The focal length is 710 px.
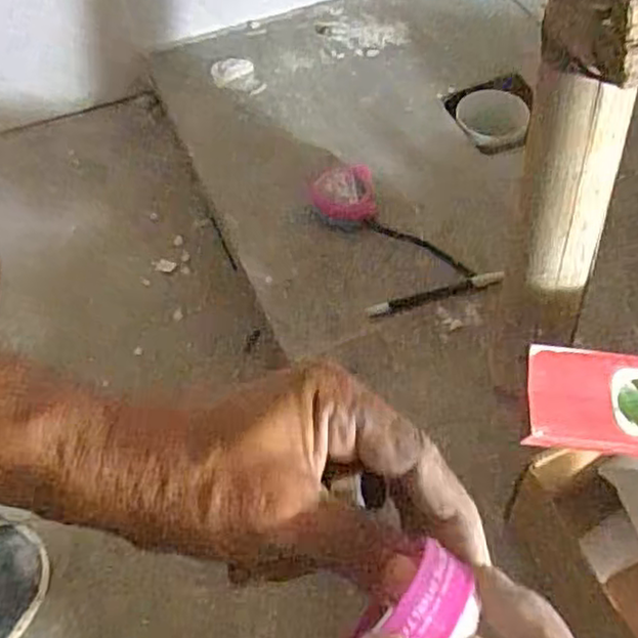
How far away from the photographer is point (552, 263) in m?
0.527

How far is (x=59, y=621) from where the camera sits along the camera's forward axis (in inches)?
24.74

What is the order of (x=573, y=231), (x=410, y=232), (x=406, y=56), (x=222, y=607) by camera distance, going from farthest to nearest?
(x=406, y=56) → (x=410, y=232) → (x=222, y=607) → (x=573, y=231)

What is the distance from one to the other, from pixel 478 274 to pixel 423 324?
0.078 metres

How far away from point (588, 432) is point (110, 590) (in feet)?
1.406

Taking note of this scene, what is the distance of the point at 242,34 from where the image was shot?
0.922m

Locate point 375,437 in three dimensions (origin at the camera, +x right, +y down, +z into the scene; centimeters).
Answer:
(2.2, 4.4, 27.2)

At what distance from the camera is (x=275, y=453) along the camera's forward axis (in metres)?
0.262

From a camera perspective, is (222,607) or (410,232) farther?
(410,232)

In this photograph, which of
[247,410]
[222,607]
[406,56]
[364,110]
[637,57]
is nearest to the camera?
[247,410]

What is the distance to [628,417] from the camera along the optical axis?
43.8 centimetres

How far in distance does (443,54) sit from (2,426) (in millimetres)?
774

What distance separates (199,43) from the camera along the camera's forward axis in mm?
919

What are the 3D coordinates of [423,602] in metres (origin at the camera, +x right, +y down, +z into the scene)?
(0.034, 0.090, 0.233)

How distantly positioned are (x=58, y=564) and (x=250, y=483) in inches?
18.07

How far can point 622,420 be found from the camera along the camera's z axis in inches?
17.18

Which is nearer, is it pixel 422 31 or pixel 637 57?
pixel 637 57

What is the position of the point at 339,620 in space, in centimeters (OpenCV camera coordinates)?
(1.8, 24.8, 61.2)

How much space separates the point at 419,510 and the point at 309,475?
0.043m

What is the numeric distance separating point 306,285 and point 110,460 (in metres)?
0.495

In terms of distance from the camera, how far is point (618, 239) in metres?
0.704

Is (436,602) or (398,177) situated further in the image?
(398,177)

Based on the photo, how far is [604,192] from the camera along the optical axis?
49.7 cm
